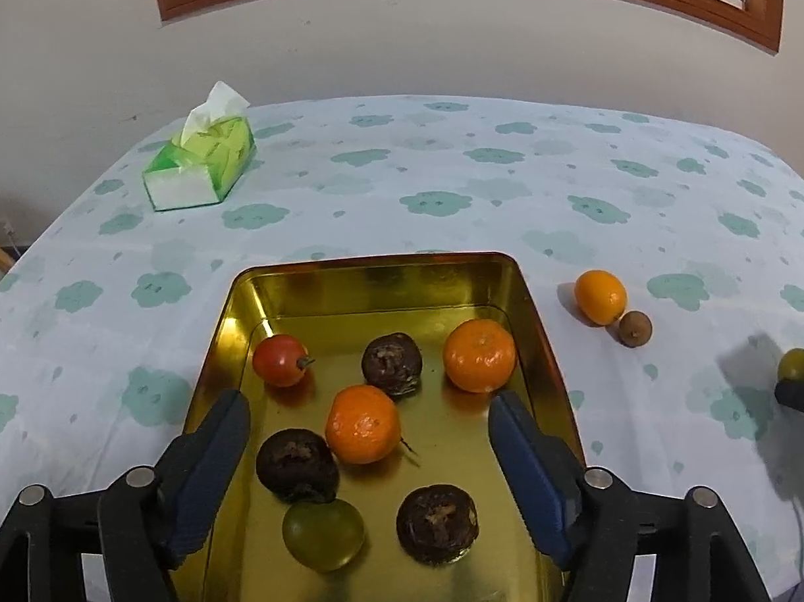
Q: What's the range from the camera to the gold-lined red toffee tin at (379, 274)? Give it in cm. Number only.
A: 24.9
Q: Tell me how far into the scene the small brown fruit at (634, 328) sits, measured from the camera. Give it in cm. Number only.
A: 22.1
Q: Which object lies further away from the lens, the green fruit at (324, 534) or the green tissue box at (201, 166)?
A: green tissue box
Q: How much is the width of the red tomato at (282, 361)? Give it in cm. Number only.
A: 3.5
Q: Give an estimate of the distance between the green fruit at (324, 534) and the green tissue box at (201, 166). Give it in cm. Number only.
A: 36.7
